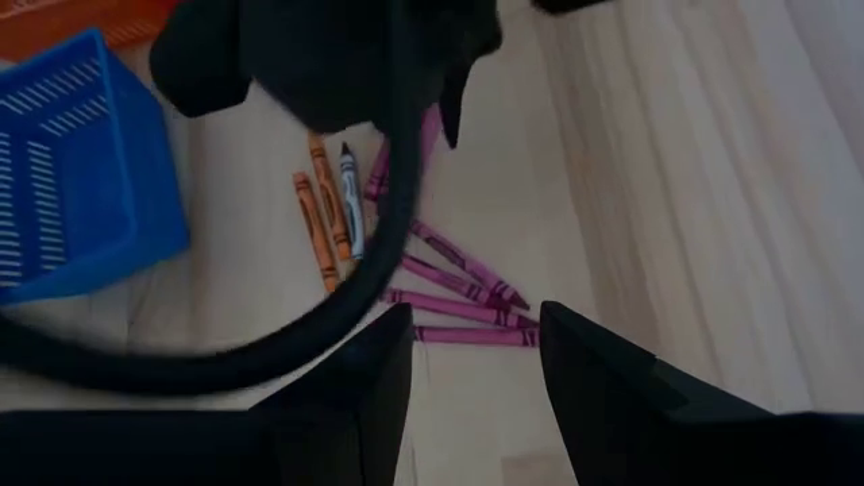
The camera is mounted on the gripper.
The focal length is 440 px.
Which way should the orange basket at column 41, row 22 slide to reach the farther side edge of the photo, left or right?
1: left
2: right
2

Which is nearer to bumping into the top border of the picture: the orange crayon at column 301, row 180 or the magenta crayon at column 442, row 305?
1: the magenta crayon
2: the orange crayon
2

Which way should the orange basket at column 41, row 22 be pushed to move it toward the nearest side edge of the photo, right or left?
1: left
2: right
1

